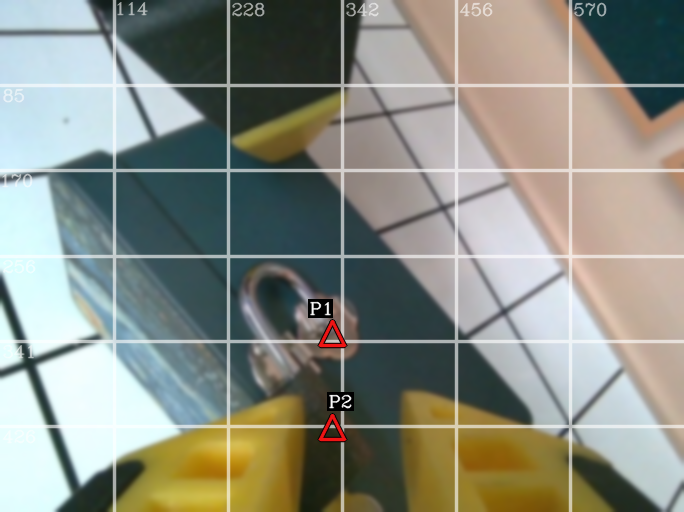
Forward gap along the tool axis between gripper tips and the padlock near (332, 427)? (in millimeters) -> 8
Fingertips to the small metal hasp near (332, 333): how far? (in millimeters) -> 37
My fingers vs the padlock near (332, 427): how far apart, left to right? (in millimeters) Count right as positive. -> -5
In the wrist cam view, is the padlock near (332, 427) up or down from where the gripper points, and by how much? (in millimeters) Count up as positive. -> -13
